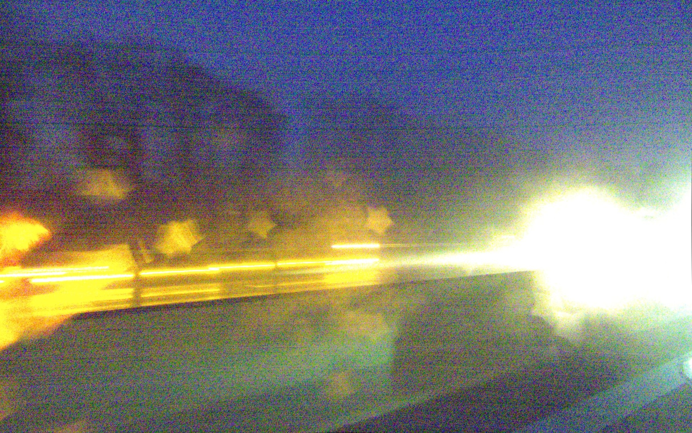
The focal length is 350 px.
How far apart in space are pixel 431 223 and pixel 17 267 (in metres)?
40.7

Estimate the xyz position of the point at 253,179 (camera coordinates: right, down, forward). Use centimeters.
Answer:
(-1047, -420, 3913)

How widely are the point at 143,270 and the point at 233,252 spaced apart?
10.5 feet

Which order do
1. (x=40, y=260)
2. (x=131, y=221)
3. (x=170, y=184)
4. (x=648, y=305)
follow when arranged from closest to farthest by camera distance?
(x=648, y=305), (x=40, y=260), (x=131, y=221), (x=170, y=184)

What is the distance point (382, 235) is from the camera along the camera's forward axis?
3989cm

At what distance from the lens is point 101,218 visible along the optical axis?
1221 centimetres

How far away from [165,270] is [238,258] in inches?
105

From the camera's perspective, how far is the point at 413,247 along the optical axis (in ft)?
123

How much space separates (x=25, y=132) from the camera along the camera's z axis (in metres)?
10.9

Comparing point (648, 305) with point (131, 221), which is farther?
point (131, 221)

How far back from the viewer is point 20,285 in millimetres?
10957

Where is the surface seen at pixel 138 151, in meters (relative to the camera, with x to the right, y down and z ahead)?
(-25.54, -7.96, 43.23)

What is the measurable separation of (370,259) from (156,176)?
26917 mm

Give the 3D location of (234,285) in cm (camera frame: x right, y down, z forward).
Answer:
(-459, 258, 1430)

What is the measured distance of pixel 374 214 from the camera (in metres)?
42.7

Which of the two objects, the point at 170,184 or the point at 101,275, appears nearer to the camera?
the point at 101,275

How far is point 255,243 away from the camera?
14900mm

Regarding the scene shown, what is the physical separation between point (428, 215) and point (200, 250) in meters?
36.5

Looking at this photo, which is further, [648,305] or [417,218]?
[417,218]

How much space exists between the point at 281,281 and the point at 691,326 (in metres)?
12.9

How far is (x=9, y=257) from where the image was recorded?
1082 cm

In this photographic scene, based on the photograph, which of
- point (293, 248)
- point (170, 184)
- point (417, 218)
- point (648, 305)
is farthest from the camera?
point (417, 218)

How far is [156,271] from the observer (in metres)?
12.9
